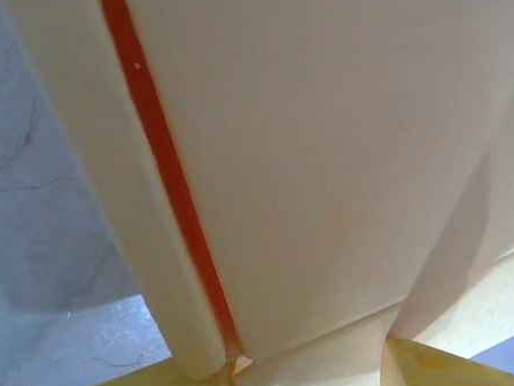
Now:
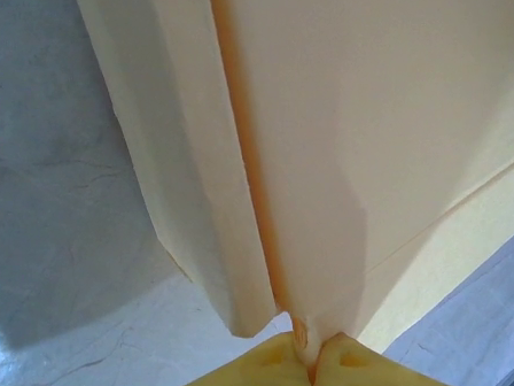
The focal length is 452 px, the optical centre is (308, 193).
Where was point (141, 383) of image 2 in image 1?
hidden
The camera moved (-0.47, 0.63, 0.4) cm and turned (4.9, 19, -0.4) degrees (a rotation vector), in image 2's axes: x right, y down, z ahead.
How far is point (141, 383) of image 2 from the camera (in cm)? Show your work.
Same point in image 1: hidden, so can't triangulate
Depth by eye ~ 10.9 cm
